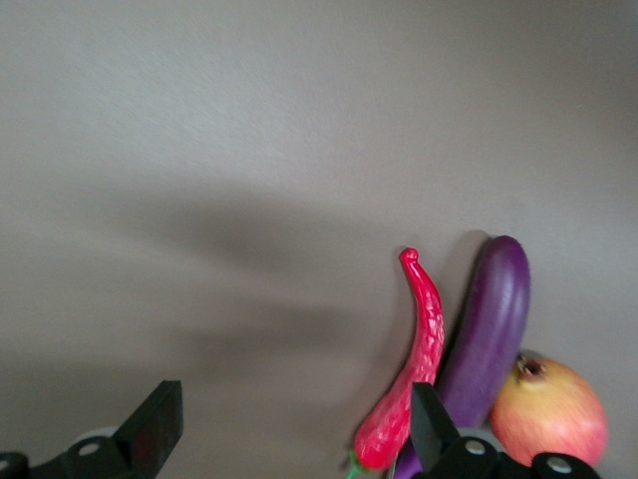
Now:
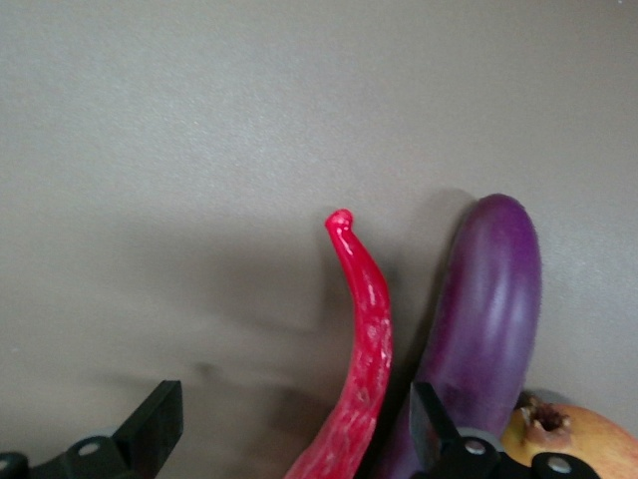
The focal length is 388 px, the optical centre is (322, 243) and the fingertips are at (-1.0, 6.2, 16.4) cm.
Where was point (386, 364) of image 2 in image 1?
[441, 342]
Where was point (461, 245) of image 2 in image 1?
[483, 269]
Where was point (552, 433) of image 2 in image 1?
[535, 374]
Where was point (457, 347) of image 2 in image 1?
[481, 330]
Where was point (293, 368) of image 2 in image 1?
[378, 345]
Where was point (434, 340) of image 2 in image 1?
[467, 325]
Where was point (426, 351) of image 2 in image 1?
[461, 332]
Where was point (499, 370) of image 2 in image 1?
[506, 342]
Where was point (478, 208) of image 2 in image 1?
[493, 245]
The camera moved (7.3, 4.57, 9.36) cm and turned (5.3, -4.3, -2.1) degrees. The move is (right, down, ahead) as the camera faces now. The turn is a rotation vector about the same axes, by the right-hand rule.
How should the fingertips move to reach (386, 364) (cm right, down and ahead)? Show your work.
In image 1: (441, 342)
Lens distortion: small
Corrected for the turn = (441, 342) rotated by (-5.3, 4.3, 2.1) degrees = (473, 390)
Parallax in x = 473 − 386 = 87 px
Pixels from centre = 473 − 322 = 151 px
Depth = (focal length × move right − pixels from centre × move ahead) / parallax = (388 × 7.3 − 151 × 9.36) / 87 = (2832.4 − 1413.36) / 87 = 1419.04 / 87 = 16.3 cm
Right of the camera = (x − centre x) × depth / focal length = (386 − 322) × 16.3 / 388 = 2.7 cm
Down from the camera = (y − centre y) × depth / focal length = (364 − 243) × 16.3 / 388 = 5.1 cm
From the fingertips = (right, down, depth) − fingertips = (2.7, 5.1, 16.3) − (-1.0, 6.2, 16.4) = (3.7, -1.1, -0.1) cm
Between the fingers? maybe
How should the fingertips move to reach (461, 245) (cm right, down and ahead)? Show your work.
In image 1: (483, 269)
Lens distortion: small
Corrected for the turn = (483, 269) rotated by (-5.3, 4.3, 2.1) degrees = (519, 314)
Parallax in y = 314 − 245 = 69 px
Pixels from centre = 314 − 243 = 71 px
Depth = (focal length × move down − pixels from centre × move ahead) / parallax = (388 × 4.57 − 71 × 9.36) / 69 = (1773.16 − 664.56) / 69 = 1108.6 / 69 = 16.1 cm
Right of the camera = (x − centre x) × depth / focal length = (461 − 322) × 16.1 / 388 = 5.8 cm
Down from the camera = (y − centre y) × depth / focal length = (245 − 243) × 16.1 / 388 = 0.1 cm
From the fingertips = (right, down, depth) − fingertips = (5.8, 0.1, 16.1) − (-1.0, 6.2, 16.4) = (6.8, -6.1, -0.3) cm
Between the fingers? no
